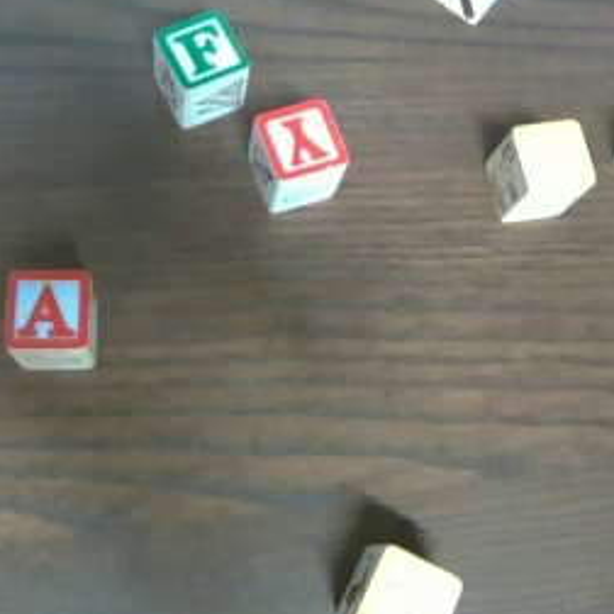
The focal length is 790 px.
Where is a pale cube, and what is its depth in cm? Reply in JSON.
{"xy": [539, 171], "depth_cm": 31.6}
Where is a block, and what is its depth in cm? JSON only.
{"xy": [405, 590], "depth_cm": 27.3}
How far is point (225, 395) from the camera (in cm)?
31.5
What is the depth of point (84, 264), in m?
0.323
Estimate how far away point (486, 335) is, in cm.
33.0
